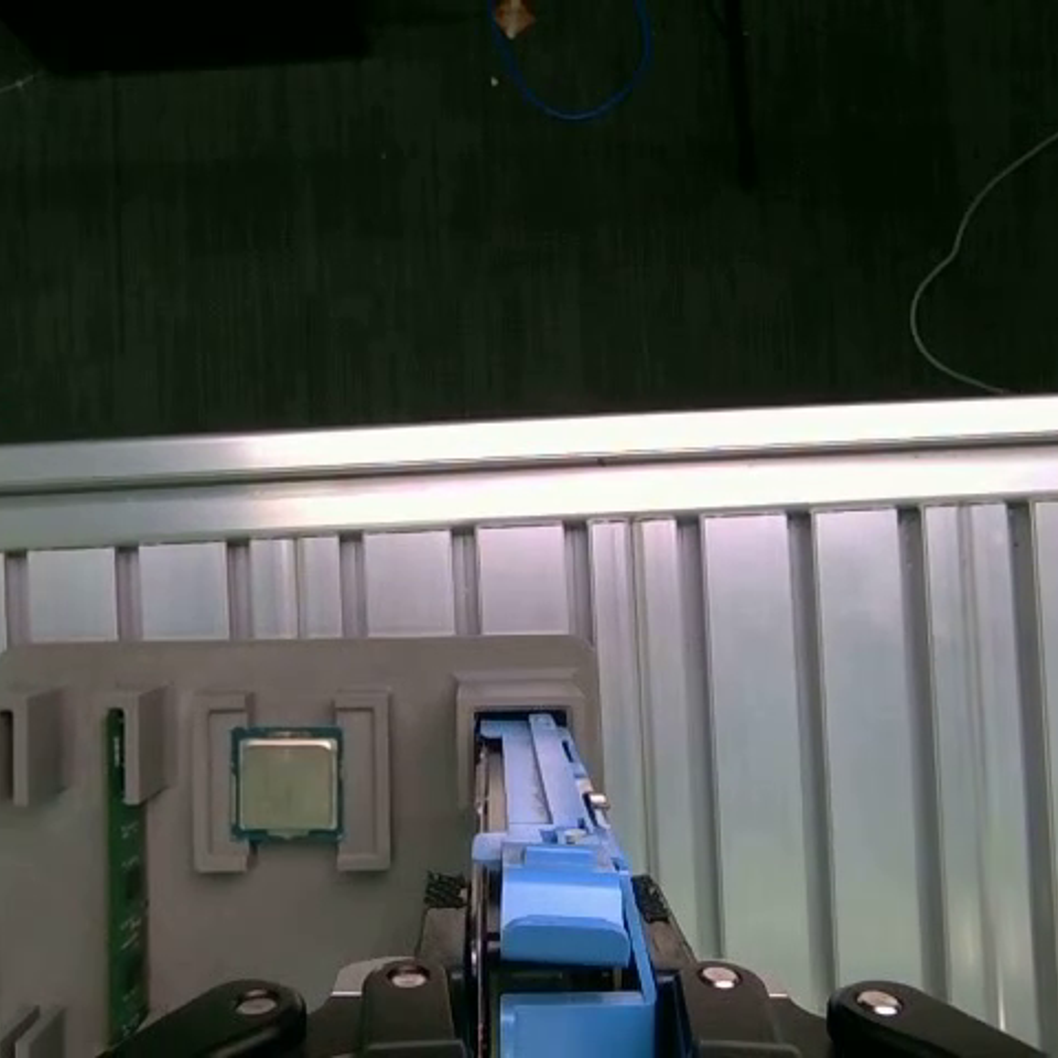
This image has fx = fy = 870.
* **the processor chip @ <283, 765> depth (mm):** 285
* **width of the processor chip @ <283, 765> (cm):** 3.5
